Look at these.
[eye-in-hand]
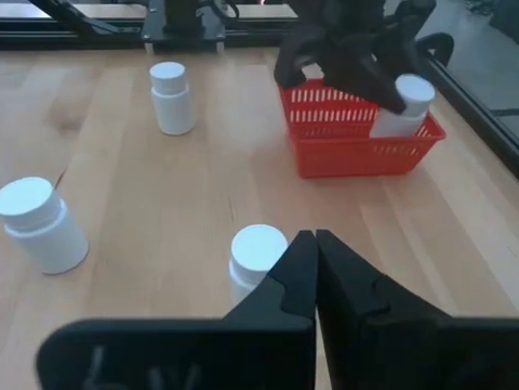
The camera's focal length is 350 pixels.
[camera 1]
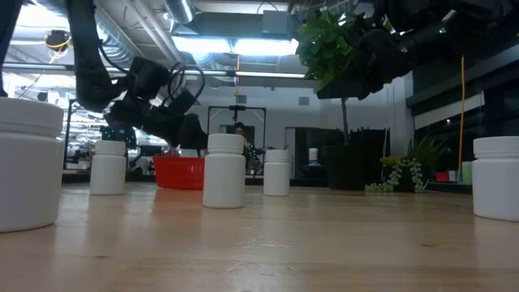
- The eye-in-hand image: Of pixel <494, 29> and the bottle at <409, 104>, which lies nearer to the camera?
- The bottle at <409, 104>.
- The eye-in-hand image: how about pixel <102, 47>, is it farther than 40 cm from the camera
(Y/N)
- Y
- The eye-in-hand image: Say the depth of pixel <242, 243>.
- It's about 22.7 cm away.
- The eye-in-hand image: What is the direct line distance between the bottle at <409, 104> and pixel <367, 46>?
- Roughly 6.5 cm in a straight line.
